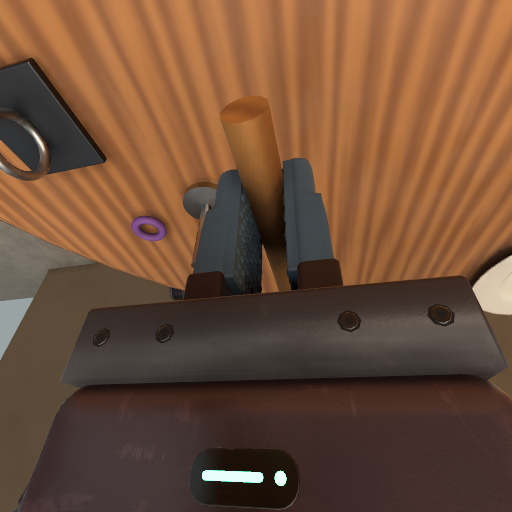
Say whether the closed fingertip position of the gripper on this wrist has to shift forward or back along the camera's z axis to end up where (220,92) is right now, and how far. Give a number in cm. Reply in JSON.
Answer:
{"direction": "forward", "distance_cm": 9.9}

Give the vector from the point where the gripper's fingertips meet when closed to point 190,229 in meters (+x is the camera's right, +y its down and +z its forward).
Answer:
(-0.089, -0.007, 0.230)

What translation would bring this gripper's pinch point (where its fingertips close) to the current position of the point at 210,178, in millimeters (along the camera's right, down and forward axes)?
(-54, -54, 166)

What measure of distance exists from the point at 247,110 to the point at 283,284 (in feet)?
0.31

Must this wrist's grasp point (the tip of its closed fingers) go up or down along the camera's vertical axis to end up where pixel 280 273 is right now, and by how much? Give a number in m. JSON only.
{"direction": "down", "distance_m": 0.035}

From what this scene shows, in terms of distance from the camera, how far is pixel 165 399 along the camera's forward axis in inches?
2.37

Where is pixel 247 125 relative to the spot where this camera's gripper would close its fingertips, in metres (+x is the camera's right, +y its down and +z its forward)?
(-0.009, -0.013, -0.043)

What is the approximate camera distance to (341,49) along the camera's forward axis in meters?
0.20

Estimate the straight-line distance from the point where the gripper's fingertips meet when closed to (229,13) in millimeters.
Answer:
147

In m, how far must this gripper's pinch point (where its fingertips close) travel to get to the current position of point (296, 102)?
0.14

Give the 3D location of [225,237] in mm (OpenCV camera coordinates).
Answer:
(-10, -6, 93)

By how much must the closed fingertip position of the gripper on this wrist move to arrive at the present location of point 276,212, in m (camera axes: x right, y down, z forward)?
(0.001, 0.008, -0.015)

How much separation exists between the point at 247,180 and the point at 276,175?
0.034 feet

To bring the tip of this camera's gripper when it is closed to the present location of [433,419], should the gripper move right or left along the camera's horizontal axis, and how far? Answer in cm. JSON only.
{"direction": "right", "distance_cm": 2.2}

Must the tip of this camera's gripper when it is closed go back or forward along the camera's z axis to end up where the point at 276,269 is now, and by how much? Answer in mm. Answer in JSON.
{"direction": "forward", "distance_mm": 18}

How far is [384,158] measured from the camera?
273 mm

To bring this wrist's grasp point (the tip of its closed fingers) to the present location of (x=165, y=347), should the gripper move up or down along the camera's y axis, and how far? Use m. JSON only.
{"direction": "down", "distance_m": 0.047}

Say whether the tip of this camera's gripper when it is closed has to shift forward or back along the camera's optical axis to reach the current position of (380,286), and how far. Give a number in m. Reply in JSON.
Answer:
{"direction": "back", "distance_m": 0.064}

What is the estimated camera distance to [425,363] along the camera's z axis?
5.3 cm

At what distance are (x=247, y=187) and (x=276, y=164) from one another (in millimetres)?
14
